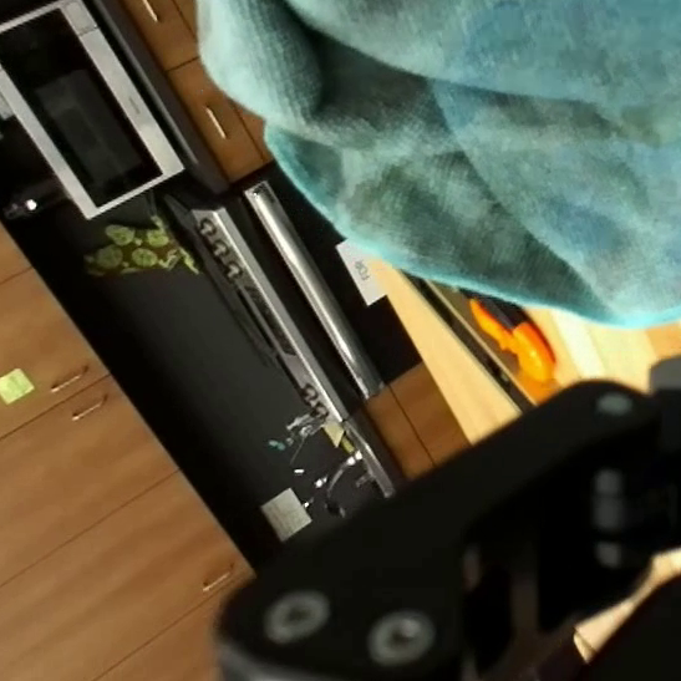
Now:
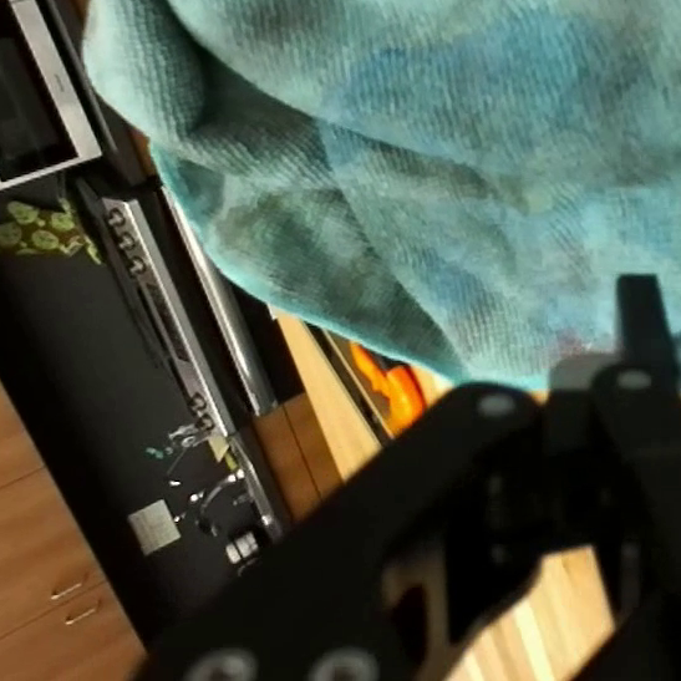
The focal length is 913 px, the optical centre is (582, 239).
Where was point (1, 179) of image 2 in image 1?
[96, 205]
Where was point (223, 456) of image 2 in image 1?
[340, 441]
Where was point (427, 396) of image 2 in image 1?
[555, 353]
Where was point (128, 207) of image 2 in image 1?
[217, 215]
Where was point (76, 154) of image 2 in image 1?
[160, 172]
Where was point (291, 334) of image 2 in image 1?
[405, 308]
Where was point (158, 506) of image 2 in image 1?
[287, 494]
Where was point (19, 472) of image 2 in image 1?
[154, 478]
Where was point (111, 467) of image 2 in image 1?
[238, 463]
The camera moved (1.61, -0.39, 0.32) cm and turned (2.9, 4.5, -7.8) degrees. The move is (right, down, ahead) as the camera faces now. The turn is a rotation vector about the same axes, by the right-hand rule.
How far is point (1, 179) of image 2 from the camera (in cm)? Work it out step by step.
In image 1: (96, 205)
Lens distortion: small
Corrected for the turn = (96, 205) rotated by (-2.9, -4.5, 7.8) degrees = (8, 177)
Shift in x = 8 - 1 = 7 px, too small to triangulate
Depth: about 245.3 cm
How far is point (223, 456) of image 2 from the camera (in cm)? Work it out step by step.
In image 1: (340, 441)
Lens distortion: small
Corrected for the turn = (340, 441) rotated by (-2.9, -4.5, 7.8) degrees = (229, 455)
Shift in x = 229 - 223 = 6 px, too small to triangulate
Depth: about 297.8 cm
